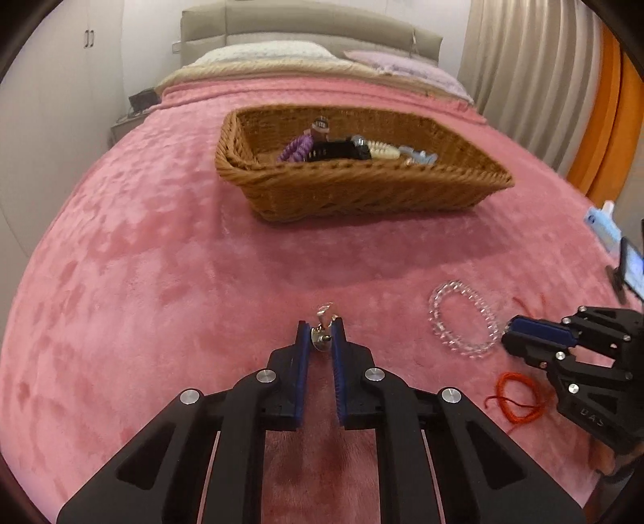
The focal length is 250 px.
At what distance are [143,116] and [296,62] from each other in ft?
3.197

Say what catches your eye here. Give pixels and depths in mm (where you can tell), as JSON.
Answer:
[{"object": "wicker basket", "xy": [362, 190], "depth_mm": 170}, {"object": "phone", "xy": [632, 270]}, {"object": "blue packet", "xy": [604, 230]}, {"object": "small silver earring", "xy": [322, 337], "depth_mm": 125}, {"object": "bead bracelet", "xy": [434, 312]}]

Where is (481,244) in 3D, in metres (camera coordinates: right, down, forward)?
(0.153, -0.021, 0.202)

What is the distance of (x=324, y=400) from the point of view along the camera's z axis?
0.106 metres

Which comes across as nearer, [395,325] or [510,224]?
[395,325]

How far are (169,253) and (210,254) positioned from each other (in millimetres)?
34

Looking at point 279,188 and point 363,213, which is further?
point 363,213

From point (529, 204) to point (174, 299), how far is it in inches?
19.51

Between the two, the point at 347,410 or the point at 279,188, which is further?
the point at 279,188

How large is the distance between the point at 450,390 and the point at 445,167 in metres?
0.168

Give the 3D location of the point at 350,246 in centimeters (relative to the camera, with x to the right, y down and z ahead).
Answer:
(2.1, -1.5, 18.0)

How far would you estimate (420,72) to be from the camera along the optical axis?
95.5 centimetres

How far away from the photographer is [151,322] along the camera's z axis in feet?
0.391

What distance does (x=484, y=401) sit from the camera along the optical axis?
0.105 metres

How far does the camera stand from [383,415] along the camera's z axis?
0.060m

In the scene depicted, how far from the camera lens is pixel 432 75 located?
3.226 feet

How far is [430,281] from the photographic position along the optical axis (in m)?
0.165

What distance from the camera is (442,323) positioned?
0.462 feet
